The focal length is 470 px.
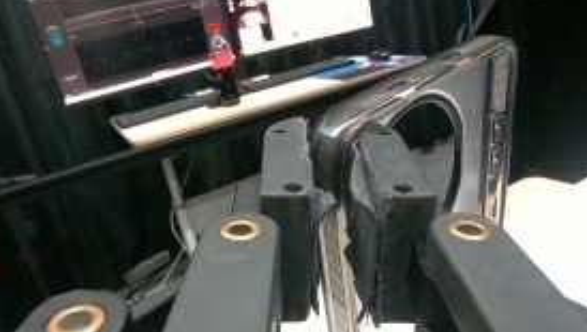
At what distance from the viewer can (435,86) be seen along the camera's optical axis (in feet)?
0.44

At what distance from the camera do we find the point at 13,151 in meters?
1.82

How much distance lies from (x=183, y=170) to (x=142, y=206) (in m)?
0.27

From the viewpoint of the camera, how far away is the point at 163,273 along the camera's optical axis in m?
2.08

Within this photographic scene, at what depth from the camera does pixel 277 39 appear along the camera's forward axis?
69.85 inches

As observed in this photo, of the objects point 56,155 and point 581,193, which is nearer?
point 581,193

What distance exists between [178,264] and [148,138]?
99.3 cm

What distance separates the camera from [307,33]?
1.82 m

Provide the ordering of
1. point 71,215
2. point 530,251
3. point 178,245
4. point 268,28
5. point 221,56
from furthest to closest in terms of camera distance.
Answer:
point 178,245 → point 71,215 → point 268,28 → point 221,56 → point 530,251

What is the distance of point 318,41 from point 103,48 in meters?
0.79

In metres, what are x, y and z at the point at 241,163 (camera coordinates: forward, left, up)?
(2.207, 0.248, 0.009)

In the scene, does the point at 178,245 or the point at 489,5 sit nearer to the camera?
the point at 489,5

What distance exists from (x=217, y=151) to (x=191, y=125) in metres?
0.85

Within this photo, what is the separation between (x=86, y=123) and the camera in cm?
192.3

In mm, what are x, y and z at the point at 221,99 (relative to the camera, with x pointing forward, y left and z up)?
(1440, 221, 203)

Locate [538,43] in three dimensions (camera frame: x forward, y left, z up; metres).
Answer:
(1.456, -0.770, 0.383)

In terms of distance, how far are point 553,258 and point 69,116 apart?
6.062ft

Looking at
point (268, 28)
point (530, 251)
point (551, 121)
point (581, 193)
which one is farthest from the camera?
point (268, 28)

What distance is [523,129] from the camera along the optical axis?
5.093 feet

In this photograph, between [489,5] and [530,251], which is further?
[489,5]

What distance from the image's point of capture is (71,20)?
1480 millimetres

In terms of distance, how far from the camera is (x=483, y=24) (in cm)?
146.9

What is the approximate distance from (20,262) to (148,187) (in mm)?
806
